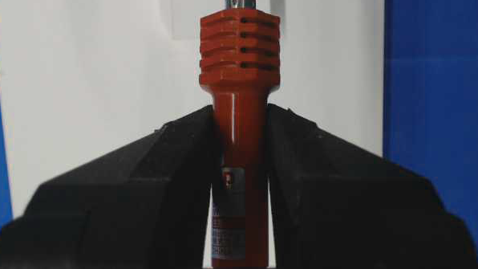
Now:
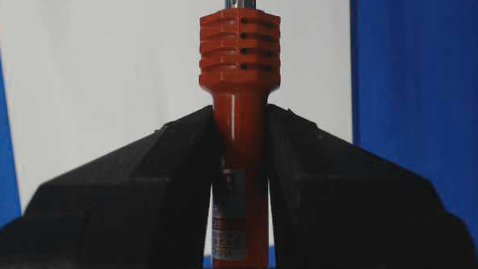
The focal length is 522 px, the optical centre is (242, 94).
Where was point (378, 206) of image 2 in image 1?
on the gripper
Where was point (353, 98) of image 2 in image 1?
hidden
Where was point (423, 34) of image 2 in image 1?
[461, 141]
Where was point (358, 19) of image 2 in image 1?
[391, 127]
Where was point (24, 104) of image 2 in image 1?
hidden
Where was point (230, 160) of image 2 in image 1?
moved
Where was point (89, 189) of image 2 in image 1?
on the gripper
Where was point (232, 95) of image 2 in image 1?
moved
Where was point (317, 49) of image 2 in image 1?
hidden
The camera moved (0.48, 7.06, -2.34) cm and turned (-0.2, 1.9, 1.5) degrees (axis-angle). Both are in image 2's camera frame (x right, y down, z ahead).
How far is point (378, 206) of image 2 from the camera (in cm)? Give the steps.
Same point in image 1: it moves with the camera, so can't triangulate
Depth ≈ 7.5 cm
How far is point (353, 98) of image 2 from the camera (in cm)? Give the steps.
Same point in image 1: hidden, so can't triangulate
Depth ≈ 37.4 cm
